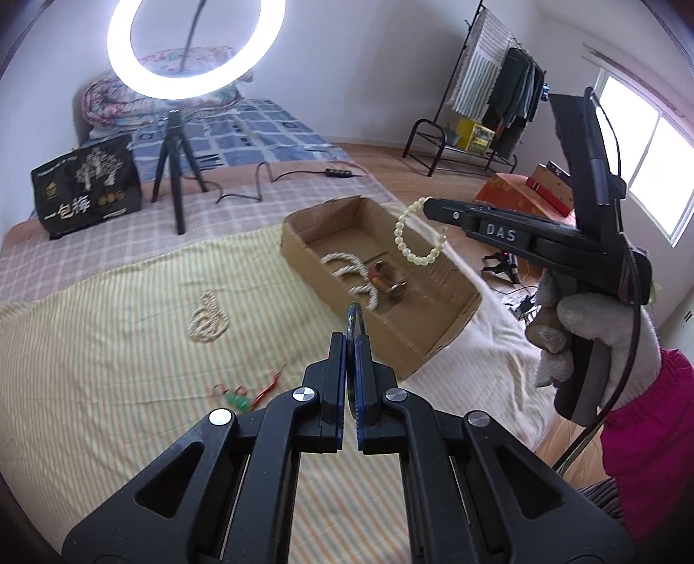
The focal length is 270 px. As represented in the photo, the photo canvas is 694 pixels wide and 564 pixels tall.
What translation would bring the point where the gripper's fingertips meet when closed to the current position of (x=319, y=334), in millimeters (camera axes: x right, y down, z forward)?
(-34, 36, 178)

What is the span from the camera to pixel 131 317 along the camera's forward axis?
0.795 ft

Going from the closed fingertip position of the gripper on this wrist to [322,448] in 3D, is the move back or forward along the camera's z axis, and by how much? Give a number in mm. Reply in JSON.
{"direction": "back", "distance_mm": 65}

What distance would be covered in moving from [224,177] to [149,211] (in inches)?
7.27

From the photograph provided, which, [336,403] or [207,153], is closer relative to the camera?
[336,403]

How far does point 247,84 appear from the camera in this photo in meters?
1.201

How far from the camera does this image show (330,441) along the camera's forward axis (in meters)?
0.065

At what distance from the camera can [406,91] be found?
1.733 m

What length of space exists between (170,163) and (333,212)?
28.1cm

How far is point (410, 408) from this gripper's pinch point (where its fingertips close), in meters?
0.063

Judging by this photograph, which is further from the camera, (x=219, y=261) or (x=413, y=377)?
(x=219, y=261)

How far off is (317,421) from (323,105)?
1.909 m

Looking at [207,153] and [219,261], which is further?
[207,153]

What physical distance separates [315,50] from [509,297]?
1755 millimetres

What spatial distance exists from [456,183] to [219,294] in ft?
6.590

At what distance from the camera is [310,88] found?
1419 mm

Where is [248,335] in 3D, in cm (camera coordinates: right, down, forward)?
(-11.2, 6.9, 28.1)

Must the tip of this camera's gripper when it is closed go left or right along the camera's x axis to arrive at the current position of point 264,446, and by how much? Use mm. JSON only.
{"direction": "left", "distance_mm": 21}

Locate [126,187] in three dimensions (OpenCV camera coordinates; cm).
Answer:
(-39.1, -15.3, 33.2)

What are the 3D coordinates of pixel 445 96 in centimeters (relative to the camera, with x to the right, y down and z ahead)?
(69.7, -127.1, 151.3)

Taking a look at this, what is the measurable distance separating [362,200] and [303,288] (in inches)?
7.42

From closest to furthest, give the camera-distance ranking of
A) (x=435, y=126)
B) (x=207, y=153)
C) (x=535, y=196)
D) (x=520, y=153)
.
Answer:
(x=207, y=153)
(x=535, y=196)
(x=435, y=126)
(x=520, y=153)

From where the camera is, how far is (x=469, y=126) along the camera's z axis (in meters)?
1.782

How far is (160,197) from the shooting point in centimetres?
41.5

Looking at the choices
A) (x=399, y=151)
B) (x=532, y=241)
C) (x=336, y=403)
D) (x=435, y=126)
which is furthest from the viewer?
(x=399, y=151)

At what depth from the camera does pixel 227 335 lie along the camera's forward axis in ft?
0.898

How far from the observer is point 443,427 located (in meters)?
0.065
